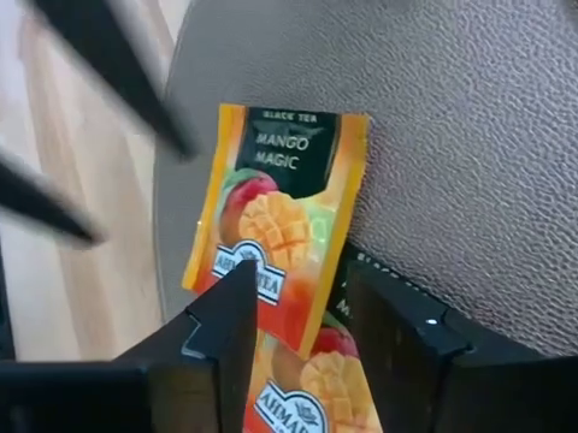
Compare the depth of the spot at pixel (57, 114) and the spot at pixel (200, 387). Which is farther?
Answer:
The spot at pixel (57, 114)
Could you estimate how far the spot at pixel (165, 54) is from the camera? Measure in inches.
Answer:
7.2 in
What's the z-distance of the spot at pixel (428, 236) from the camera? Measure in inches.
Answer:
4.5 in
Tell me by how much the spot at pixel (383, 119) is farther from the camera than the spot at pixel (530, 282). Measure in inches.
Answer:
0.9 in
Based on this photo, what's the distance between the spot at pixel (165, 54) and the spot at pixel (428, 236)? Measure in inches.
Answer:
5.8 in
Depth of the spot at pixel (489, 155) from the viewer? Measure in inches.
Answer:
4.3 in
In three-dimensional space, how far apart are the spot at pixel (489, 155) and the spot at pixel (383, 119)? Measure in inches.
Answer:
1.3 in
Let me check the distance from the spot at pixel (57, 114) to the spot at pixel (200, 387). Measure in inches.
Answer:
9.4 in
